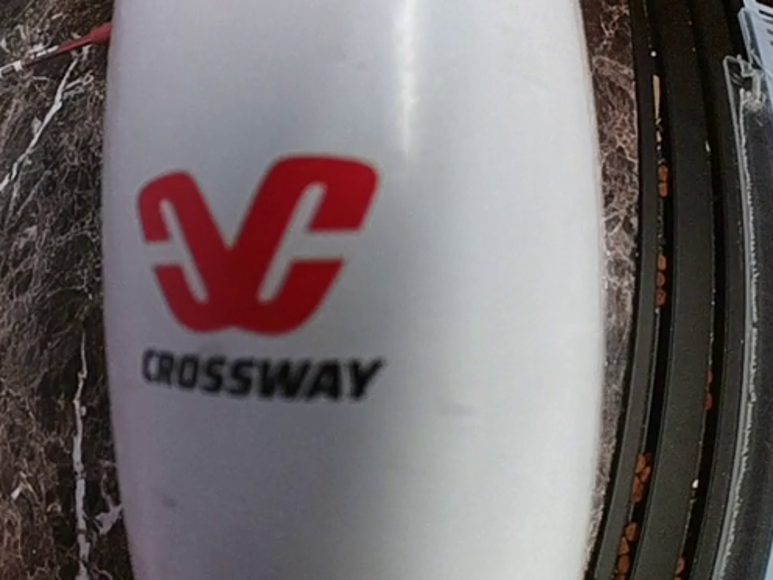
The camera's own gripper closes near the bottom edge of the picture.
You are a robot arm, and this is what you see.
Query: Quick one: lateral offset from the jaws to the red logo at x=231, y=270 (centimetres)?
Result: 1.2 left
